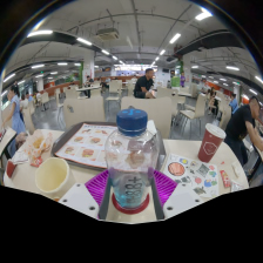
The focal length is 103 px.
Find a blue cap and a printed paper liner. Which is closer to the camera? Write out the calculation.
Blue cap: at (132, 120), depth ≈ 8.2 cm
Printed paper liner: at (88, 144), depth ≈ 37.2 cm
Depths: 8.2 < 37.2
Closer to the camera: blue cap
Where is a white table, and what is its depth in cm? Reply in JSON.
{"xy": [188, 151], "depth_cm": 36.2}
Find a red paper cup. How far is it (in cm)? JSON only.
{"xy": [211, 142], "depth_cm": 25.5}
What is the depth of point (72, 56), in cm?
447.3
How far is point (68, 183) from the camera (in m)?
0.136
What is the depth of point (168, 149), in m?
0.371
